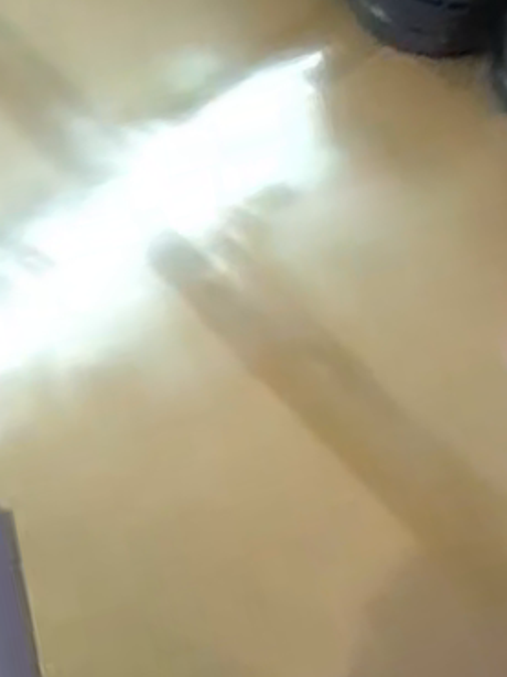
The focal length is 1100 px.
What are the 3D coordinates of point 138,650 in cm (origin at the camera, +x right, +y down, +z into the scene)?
(-4.8, 12.7, 45.3)

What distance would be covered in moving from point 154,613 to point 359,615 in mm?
88

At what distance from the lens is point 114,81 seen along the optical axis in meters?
0.578

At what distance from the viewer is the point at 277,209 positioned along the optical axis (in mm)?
544

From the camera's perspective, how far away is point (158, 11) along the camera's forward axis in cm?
60.4

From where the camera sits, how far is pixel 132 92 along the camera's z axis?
576mm

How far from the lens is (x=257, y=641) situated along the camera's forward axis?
0.465 metres

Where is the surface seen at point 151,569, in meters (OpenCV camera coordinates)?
(-0.044, 0.097, 0.467)

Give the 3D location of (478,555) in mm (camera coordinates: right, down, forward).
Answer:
(99, 95, 499)

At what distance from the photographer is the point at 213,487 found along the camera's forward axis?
0.486 m

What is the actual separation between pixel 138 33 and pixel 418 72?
156 millimetres

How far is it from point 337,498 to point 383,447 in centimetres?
3.4

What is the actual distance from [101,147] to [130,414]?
0.148m

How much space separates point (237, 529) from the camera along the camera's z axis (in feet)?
1.581

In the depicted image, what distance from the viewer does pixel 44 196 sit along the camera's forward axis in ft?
1.749

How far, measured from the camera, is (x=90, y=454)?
478 mm
